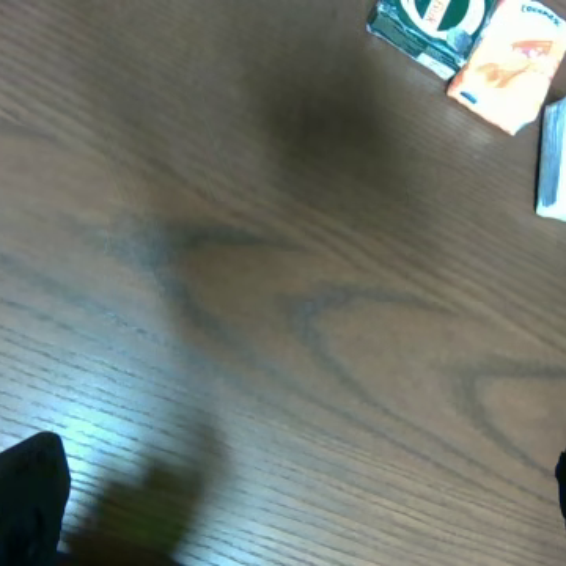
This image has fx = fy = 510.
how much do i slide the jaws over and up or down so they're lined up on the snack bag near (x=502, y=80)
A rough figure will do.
Right: 115 millimeters / up: 48 millimeters
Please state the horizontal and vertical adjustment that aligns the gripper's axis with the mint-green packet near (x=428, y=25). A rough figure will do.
Right: 69 millimeters / up: 77 millimeters
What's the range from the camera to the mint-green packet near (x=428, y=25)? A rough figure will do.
290 millimeters
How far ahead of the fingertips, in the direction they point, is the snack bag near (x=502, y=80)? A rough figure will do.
253 millimeters
